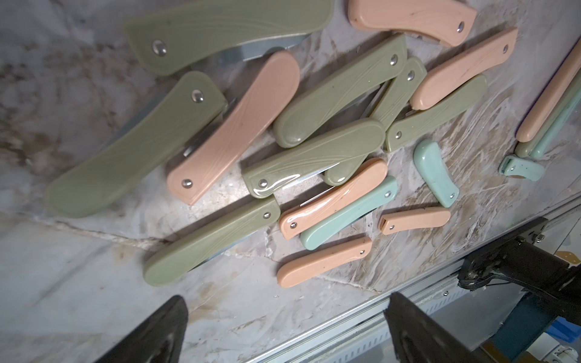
Teleop check — nudging the hand 22 mm forward, would it still be short of the sage-green fruit knife seen at (204, 243)?

yep

Teleop check — nudging the hand 10 mm forward, would it still be short of the sage green knife seen at (97, 182)?

yep

For the gripper to line up with the sage green knife seen at (97, 182), what vertical move in the gripper frame is needed?

The up/down offset of the sage green knife seen at (97, 182) from the tool axis, in the gripper frame, is 46 mm up.

The sage-green fruit knife seen at (204, 243) sideways from the fingers: how far?

Measured left/right from the fingertips, the sage-green fruit knife seen at (204, 243) sits 54 mm left.

How far do I need to slide sideways to line up with the sage green knife seen at (97, 182)?

The left/right displacement of the sage green knife seen at (97, 182) relative to the tool tip is 93 mm left.

